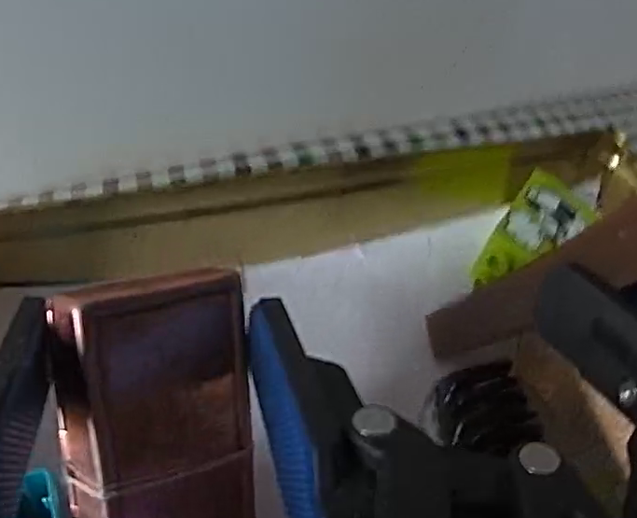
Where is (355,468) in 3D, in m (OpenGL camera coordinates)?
(0.007, -0.030, -0.079)

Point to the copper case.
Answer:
[154, 428]

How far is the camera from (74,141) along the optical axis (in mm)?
192

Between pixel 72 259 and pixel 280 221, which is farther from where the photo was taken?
pixel 280 221

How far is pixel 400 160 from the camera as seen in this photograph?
7.02 inches

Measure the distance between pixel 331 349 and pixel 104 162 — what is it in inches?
4.42

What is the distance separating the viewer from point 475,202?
0.203 m

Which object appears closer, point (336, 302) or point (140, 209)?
point (140, 209)

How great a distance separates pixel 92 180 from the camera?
0.207m

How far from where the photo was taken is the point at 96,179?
20.7cm

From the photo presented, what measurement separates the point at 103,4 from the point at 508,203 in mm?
161

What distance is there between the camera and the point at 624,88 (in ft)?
1.024

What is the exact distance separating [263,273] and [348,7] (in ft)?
0.338

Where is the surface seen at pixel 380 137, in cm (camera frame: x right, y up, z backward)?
(2.9, 5.3, -25.2)

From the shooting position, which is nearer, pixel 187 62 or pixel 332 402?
pixel 332 402

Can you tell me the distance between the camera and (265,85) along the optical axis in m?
0.209

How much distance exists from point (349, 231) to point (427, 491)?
12.6 cm

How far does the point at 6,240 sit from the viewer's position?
141 millimetres
